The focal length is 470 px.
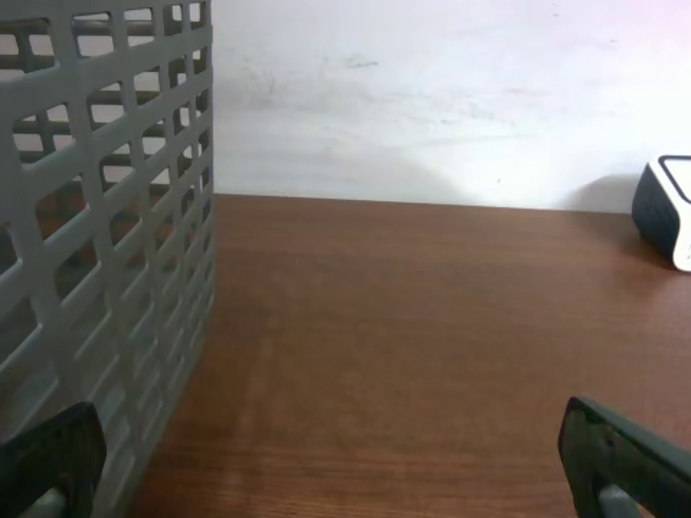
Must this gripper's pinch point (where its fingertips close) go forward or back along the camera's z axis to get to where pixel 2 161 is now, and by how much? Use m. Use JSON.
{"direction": "forward", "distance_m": 0.020}

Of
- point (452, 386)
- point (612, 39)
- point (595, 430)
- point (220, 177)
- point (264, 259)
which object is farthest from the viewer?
point (220, 177)

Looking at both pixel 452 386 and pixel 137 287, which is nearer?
pixel 137 287

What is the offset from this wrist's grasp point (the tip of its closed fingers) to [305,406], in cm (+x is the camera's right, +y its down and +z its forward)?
(-2.4, 6.7, 22.3)

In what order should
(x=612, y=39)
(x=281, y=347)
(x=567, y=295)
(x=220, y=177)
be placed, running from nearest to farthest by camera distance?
(x=281, y=347), (x=567, y=295), (x=612, y=39), (x=220, y=177)

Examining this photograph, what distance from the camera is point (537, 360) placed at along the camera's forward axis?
0.36m

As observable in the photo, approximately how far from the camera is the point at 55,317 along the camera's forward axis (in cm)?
14.5

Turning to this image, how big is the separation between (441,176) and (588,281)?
0.23m

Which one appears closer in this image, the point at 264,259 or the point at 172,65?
the point at 172,65

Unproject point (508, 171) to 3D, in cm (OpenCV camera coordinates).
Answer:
(20.8, -11.1, 59.9)

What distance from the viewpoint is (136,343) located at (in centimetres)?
21.4

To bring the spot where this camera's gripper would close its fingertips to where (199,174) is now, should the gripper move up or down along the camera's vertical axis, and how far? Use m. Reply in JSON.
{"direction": "up", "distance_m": 0.085}

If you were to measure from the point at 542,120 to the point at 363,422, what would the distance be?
1.438 ft

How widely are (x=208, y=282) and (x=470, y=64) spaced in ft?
1.31

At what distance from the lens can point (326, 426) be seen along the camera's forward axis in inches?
11.94

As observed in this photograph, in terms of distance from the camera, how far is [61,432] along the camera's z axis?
0.08 metres

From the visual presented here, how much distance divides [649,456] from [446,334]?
320mm

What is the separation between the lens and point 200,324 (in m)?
0.34

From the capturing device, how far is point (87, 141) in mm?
152

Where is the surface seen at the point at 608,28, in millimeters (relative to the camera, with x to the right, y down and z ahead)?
(287, -253, 514)

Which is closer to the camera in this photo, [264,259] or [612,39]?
[264,259]

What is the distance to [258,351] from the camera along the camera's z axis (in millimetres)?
363

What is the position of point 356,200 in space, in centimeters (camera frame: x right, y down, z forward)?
(1.4, -7.7, 62.2)

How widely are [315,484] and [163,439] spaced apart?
4.01 inches

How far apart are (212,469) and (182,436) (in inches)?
1.33

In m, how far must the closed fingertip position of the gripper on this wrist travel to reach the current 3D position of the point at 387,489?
0.20

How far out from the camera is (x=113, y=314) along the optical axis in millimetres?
186
